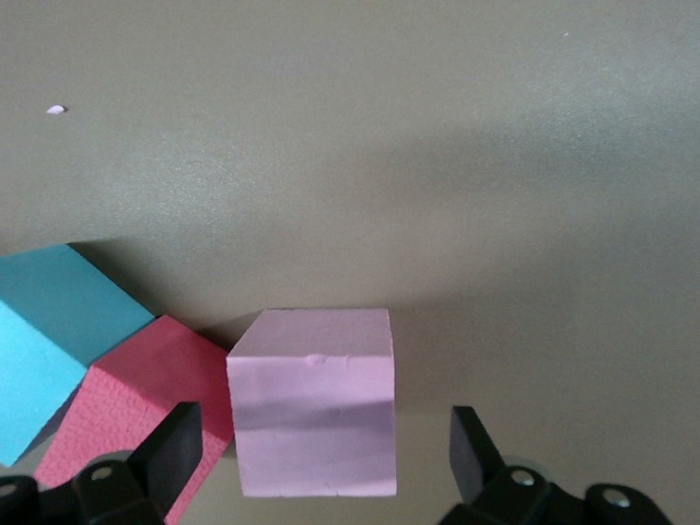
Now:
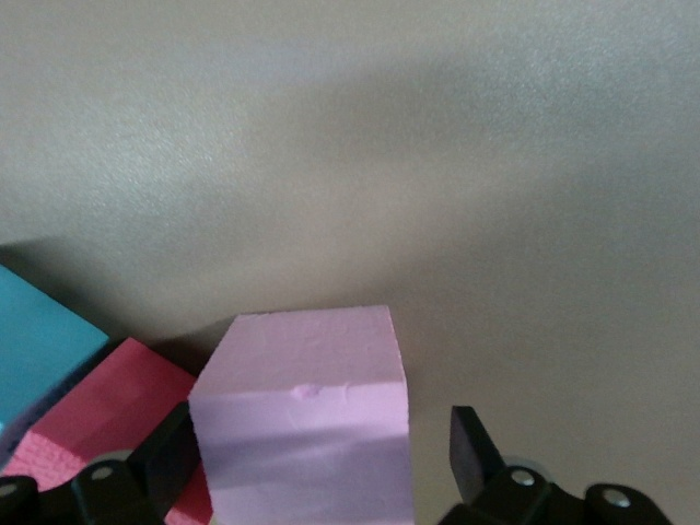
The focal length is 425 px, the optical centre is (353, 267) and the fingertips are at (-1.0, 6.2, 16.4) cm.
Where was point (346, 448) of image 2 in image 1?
[345, 408]
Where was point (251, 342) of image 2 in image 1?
[274, 327]
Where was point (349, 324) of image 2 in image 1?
[354, 319]
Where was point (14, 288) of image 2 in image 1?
[92, 275]
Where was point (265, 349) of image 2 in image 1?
[286, 332]
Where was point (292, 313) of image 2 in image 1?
[309, 310]
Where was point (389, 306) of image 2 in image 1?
[389, 310]
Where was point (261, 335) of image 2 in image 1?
[284, 323]
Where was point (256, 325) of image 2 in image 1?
[279, 316]
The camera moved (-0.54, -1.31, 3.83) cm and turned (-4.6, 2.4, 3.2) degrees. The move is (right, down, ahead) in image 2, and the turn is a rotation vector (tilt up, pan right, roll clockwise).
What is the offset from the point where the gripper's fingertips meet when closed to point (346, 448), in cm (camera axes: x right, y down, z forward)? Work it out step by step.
In image 1: (345, 408)
Lens distortion: small
With the camera's turn undone = (345, 408) rotated by (4.6, -2.4, -3.2) degrees = (334, 372)
Parallax in y = 372 - 448 = -76 px
Pixels from centre = 372 - 267 = 105 px
Depth = (focal length * move down - pixels from centre * move ahead) / parallax = (425 * (-1.31) - 105 * 3.83) / (-76) = (-556.75 - 402.15) / (-76) = -958.9 / (-76) = 12.6 cm
Right of the camera = (x - centre x) * depth / focal length = (346 - 353) * 12.6 / 425 = -0.2 cm
Down from the camera = (y - centre y) * depth / focal length = (448 - 267) * 12.6 / 425 = 5.4 cm
From the fingertips = (right, down, depth) - fingertips = (-0.2, 5.4, 12.6) - (-1.0, 6.2, 16.4) = (0.8, -0.8, -3.8) cm
Between the fingers? maybe
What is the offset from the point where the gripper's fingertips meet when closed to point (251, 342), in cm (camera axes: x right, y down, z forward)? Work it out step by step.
In image 1: (274, 327)
Lens distortion: small
With the camera's turn undone = (274, 327) rotated by (4.6, -2.4, -3.2) degrees = (259, 298)
Parallax in y = 298 - 342 = -44 px
Pixels from centre = 298 - 267 = 31 px
Depth = (focal length * move down - pixels from centre * move ahead) / parallax = (425 * (-1.31) - 31 * 3.83) / (-44) = (-556.75 - 118.73) / (-44) = -675.48 / (-44) = 15.4 cm
Right of the camera = (x - centre x) * depth / focal length = (251 - 353) * 15.4 / 425 = -3.7 cm
Down from the camera = (y - centre y) * depth / focal length = (342 - 267) * 15.4 / 425 = 2.7 cm
From the fingertips = (right, down, depth) - fingertips = (-3.7, 2.7, 15.4) - (-1.0, 6.2, 16.4) = (-2.7, -3.5, -1.0) cm
Between the fingers? no
